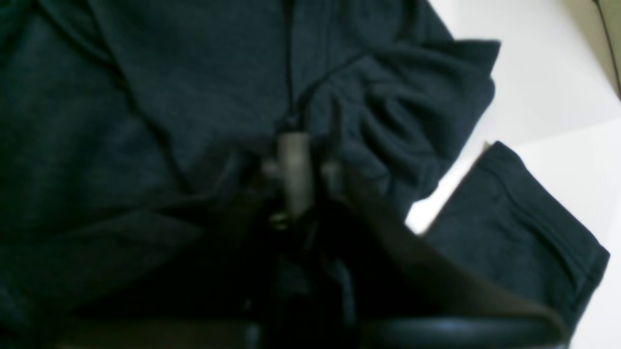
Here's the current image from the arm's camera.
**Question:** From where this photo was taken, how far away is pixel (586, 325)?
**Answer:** Around 6.6 inches

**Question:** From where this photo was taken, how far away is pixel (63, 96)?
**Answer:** Around 4.6 inches

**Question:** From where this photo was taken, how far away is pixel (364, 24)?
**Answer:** Around 6.0 inches

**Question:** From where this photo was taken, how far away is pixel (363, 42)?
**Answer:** Around 5.9 inches

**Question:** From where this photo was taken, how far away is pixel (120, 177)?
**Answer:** Around 4.5 inches

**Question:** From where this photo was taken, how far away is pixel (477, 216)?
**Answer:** Around 6.1 inches

